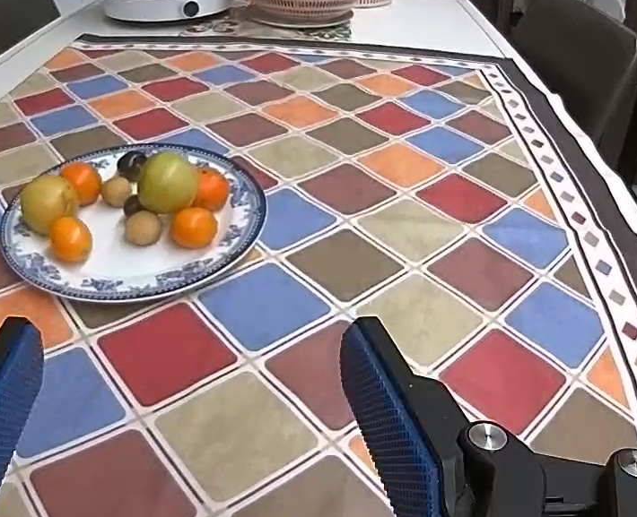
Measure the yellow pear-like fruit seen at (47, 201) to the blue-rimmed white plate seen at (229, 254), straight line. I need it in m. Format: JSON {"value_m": 0.148}
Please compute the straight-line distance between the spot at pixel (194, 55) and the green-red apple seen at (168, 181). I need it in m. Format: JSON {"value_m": 0.451}
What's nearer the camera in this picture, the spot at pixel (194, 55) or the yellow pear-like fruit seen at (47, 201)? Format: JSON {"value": "yellow pear-like fruit seen at (47, 201)"}
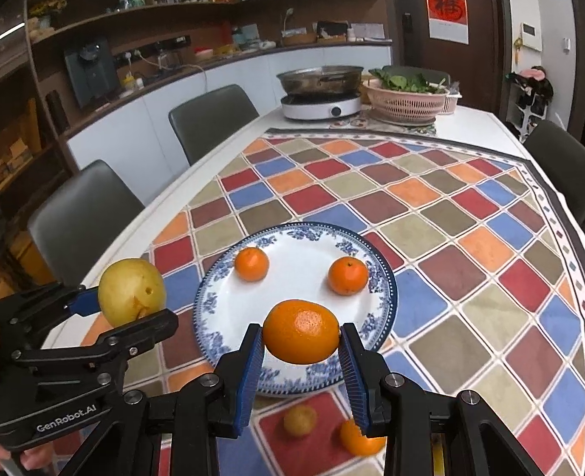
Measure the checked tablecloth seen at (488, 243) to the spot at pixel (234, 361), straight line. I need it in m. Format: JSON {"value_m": 0.353}
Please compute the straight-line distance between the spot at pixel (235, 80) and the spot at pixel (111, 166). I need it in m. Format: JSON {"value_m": 0.950}
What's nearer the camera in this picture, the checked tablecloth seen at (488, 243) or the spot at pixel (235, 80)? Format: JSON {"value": "checked tablecloth seen at (488, 243)"}
